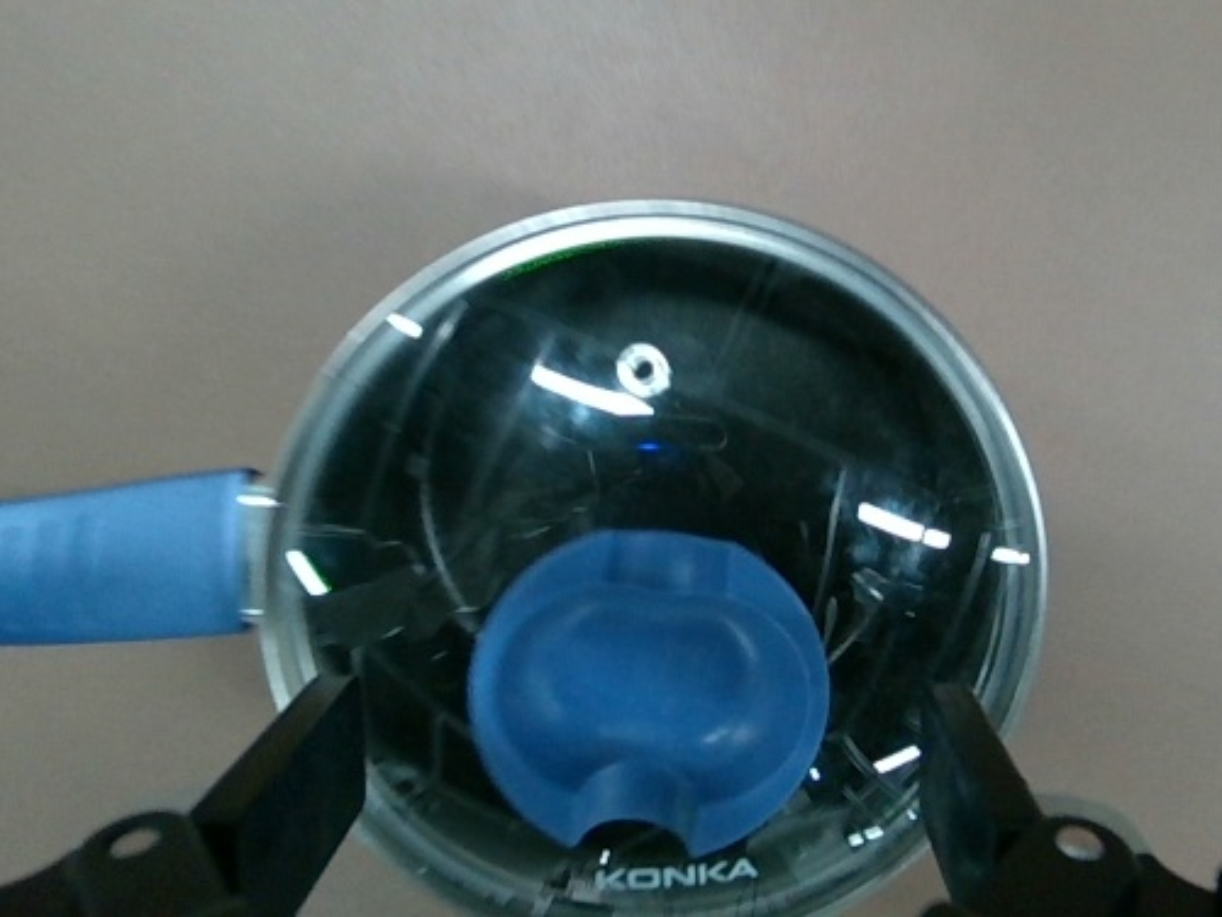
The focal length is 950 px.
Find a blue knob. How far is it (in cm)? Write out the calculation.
Pixel: (652, 686)
Opposite edges: (467, 674), (828, 708)
Size in pixels = √((828 − 467)² + (708 − 674)²) = 363 px
Actual size ≈ 6.4 cm
Depth = focal length × actual size ÷ size in pixels = 950 × 6.4 ÷ 363 = 16.7 cm
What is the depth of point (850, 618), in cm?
20.1
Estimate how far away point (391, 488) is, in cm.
19.7
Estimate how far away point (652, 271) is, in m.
0.192
